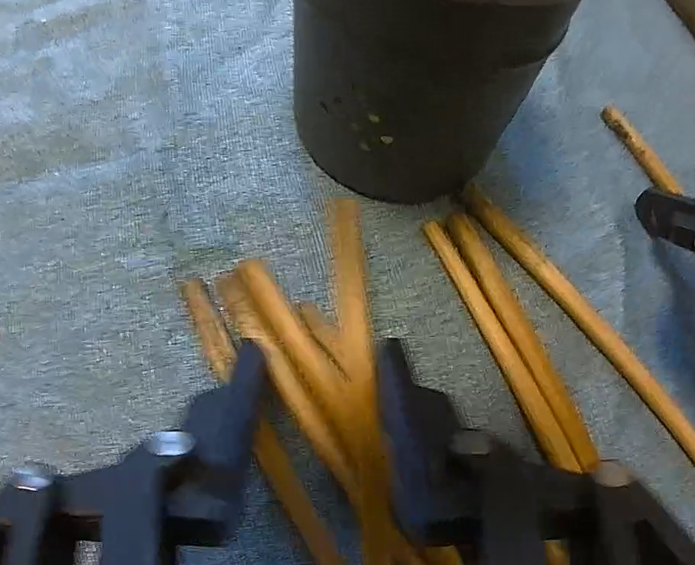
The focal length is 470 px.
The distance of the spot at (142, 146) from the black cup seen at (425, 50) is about 4 inches.
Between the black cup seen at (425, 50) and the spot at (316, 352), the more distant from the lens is the spot at (316, 352).
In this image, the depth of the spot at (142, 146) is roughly 6 inches.
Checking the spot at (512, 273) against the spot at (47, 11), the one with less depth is the spot at (512, 273).
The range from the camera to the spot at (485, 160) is 6 inches.
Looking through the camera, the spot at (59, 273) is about 5 inches away.
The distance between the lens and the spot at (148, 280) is 6 inches.
